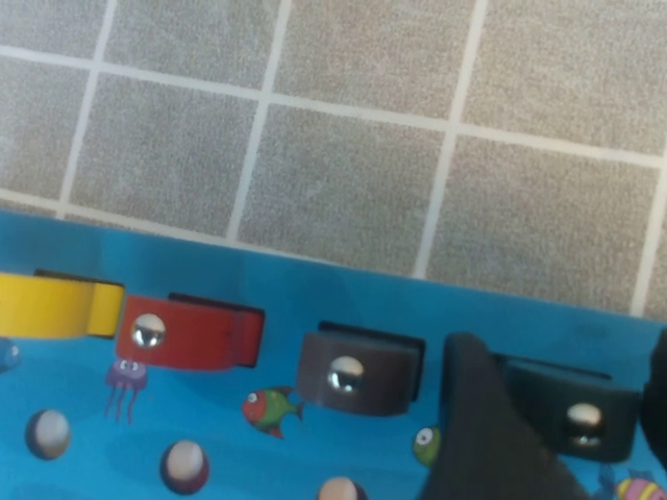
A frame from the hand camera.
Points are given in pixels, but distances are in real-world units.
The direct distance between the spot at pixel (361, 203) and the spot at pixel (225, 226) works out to 36 millimetres.
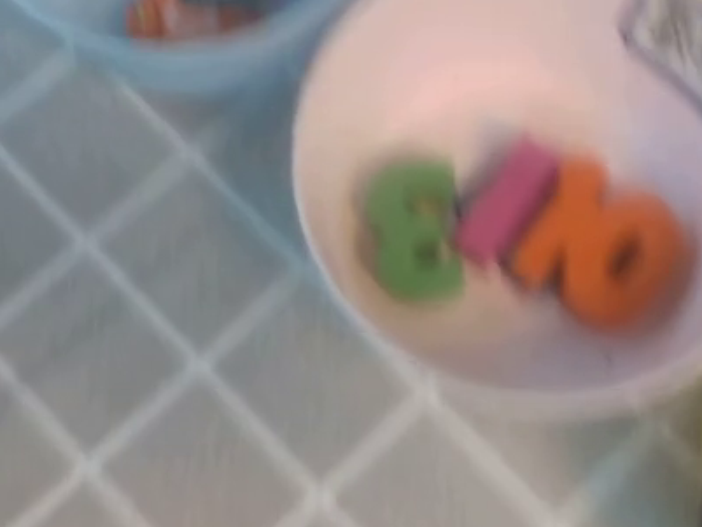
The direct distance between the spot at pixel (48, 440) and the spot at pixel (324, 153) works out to 107 millimetres.
